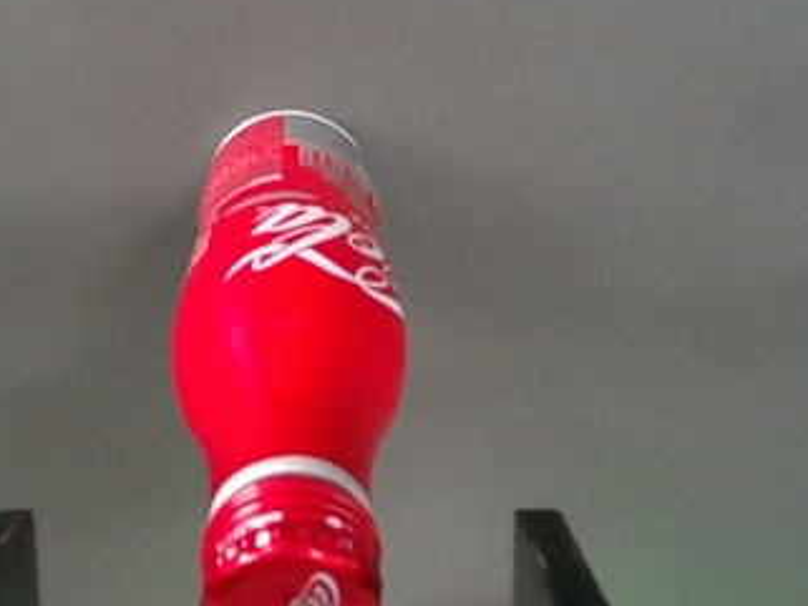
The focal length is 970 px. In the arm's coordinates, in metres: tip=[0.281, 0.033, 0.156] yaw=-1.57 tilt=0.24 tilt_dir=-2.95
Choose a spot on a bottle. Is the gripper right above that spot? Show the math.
Bottle: at (293, 330)
Where the gripper would land: (262, 540)
Offset right in the picture ≈ 0.006 m
Offset up in the picture ≈ 0.019 m
Picture right, in the arm's axes = (cos(yaw), sin(yaw)) = (cos(-1.57), sin(-1.57)) = (0.001, -1.000)
Picture up, in the arm's axes = (-sin(yaw), cos(yaw)) = (1.000, 0.001)
Move = offset right × picture right + offset up × picture up = 0.006 × (0.001, -1.000) + 0.019 × (1.000, 0.001) = (0.019, -0.006) m
Goal = tip + move = (0.281, 0.033) + (0.019, -0.006) = (0.300, 0.027) m
Distance to move = √(0.019² + (-0.006)²) = 0.01992 m
Lined up (within 0.02 m)? 0.01992 < 0.02, so yes
